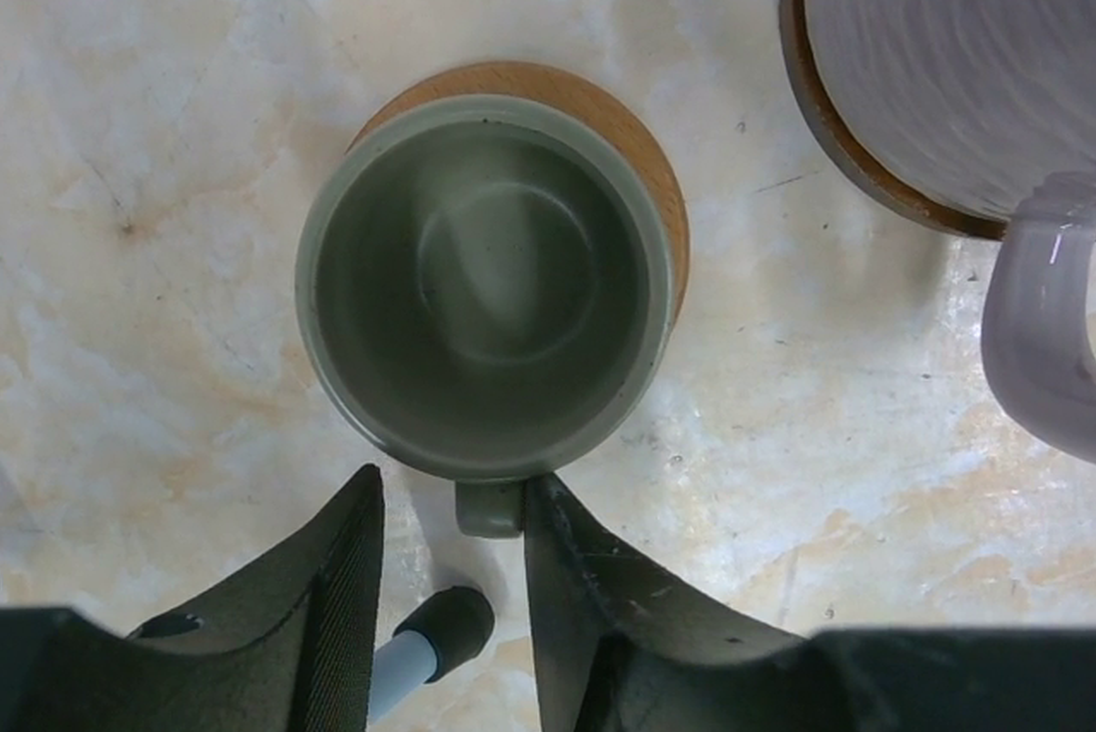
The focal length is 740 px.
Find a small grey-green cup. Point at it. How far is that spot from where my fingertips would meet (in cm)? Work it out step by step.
Where the fingertips would meet: at (454, 485), depth ≈ 14.9 cm
Small grey-green cup: at (485, 268), depth ≈ 14.7 cm
Ahead = object depth − fingertip depth = 14.7 − 14.9 = -0.2 cm
Right of the fingertips ≈ 0.6 cm
Down from the fingertips ≈ -4.3 cm
Total distance = √(ahead² + right² + down²) = √((-0.2)² + 0.6² + (-4.3)²) = 4.3 cm
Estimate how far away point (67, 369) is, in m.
0.216
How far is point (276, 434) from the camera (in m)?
0.208
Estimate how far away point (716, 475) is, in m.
0.187
